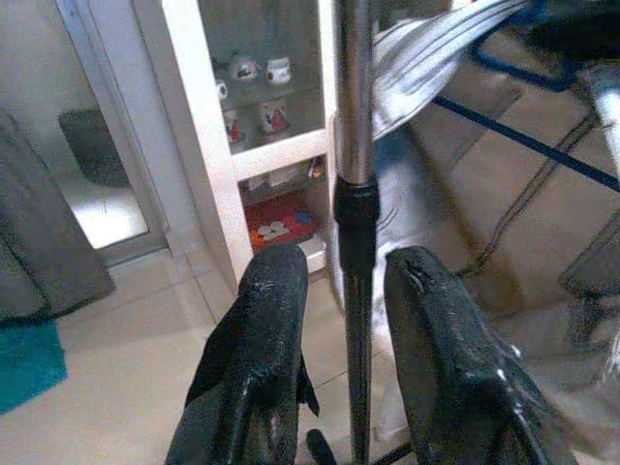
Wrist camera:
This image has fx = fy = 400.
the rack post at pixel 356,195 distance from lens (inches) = 9.6
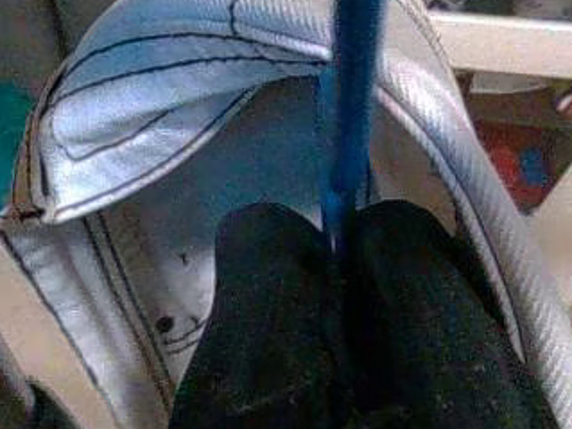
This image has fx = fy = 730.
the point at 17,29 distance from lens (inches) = 40.9
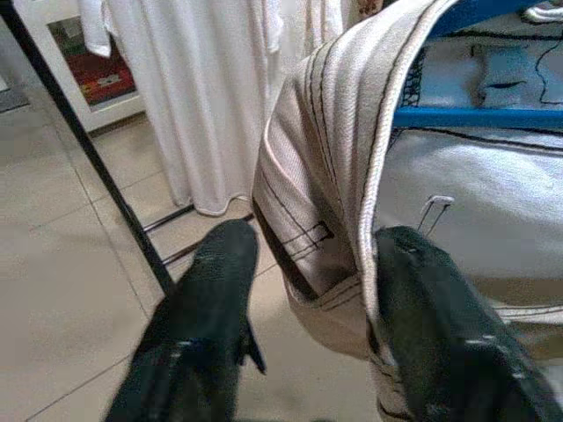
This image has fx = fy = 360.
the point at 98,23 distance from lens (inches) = 27.1
